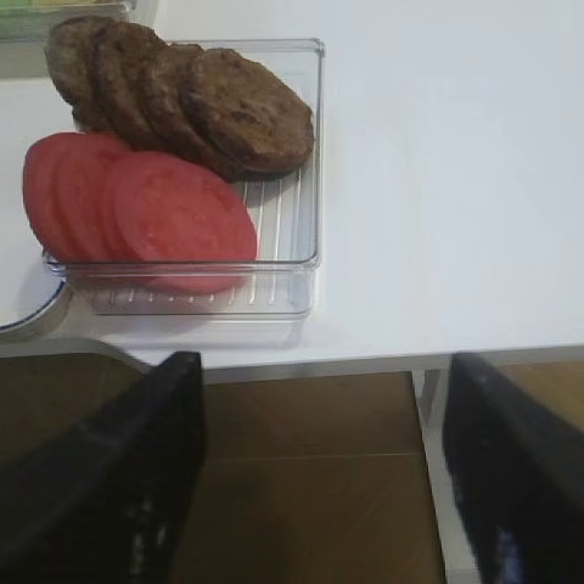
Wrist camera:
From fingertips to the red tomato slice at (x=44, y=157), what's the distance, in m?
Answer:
0.232 m
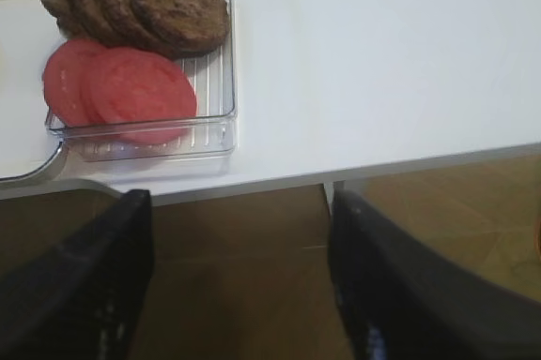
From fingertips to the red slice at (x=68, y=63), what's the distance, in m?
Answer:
0.262 m
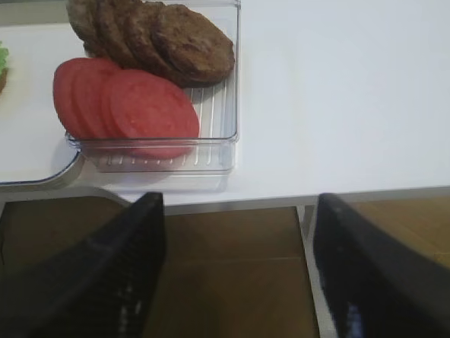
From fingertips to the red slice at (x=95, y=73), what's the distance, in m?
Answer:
0.241 m
